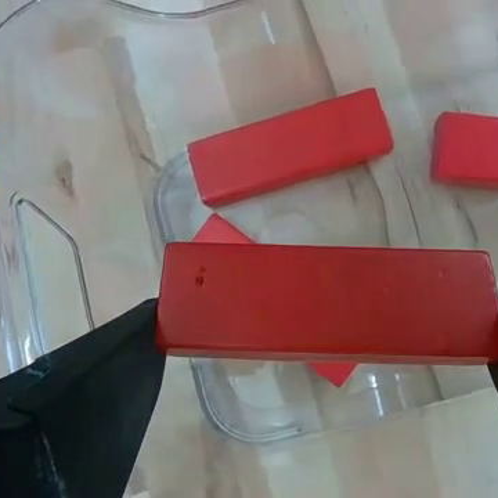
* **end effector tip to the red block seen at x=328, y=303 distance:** 1.5 centimetres
